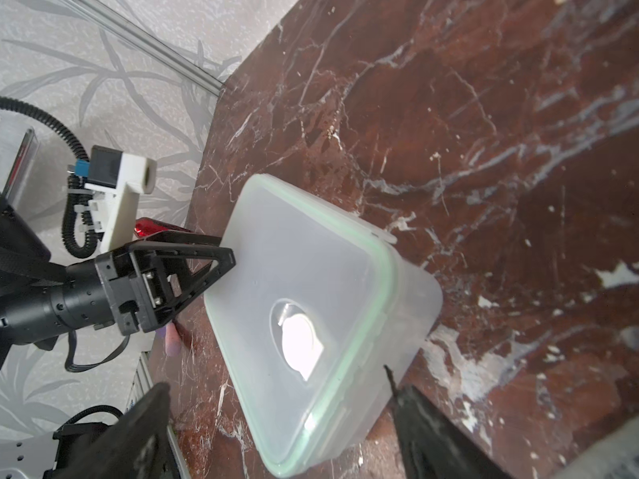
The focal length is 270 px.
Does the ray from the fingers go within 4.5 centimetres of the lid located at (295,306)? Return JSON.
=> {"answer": true}
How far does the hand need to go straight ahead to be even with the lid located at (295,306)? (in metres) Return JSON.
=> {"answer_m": 0.070}
